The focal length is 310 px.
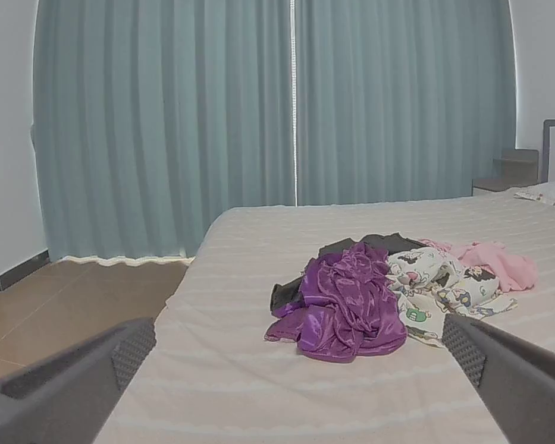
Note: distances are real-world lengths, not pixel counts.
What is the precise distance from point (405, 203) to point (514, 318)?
1.072 metres

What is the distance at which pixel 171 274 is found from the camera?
1798 mm

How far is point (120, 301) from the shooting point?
147.2 cm

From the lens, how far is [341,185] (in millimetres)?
1825

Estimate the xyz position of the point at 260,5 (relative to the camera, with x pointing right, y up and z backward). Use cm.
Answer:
(-11.7, 124.8, -151.4)

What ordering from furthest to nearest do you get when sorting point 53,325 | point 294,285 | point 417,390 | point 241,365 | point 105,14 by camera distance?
point 105,14 → point 53,325 → point 294,285 → point 241,365 → point 417,390

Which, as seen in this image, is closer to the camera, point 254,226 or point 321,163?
point 254,226

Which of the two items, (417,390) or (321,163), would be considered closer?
(417,390)

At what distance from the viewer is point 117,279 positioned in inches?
67.15

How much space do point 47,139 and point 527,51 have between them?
325.6 cm

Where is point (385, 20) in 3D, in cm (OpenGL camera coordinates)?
(66.2, 122.6, -156.4)

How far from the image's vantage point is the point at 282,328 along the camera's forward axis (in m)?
0.536

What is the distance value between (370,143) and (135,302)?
1.570 metres

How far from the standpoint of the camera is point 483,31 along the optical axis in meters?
1.590

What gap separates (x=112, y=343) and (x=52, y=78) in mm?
2227

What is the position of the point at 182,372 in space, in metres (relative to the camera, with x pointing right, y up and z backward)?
(-0.146, -0.234, -0.451)

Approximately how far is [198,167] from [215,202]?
0.746 feet

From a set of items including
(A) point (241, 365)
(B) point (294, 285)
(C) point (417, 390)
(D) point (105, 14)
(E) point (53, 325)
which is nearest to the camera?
(C) point (417, 390)

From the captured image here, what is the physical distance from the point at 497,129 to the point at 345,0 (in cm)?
139.3

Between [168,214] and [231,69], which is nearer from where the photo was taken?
[231,69]

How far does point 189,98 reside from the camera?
1665mm

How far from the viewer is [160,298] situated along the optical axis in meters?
1.513

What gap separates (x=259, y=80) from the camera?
1637 mm
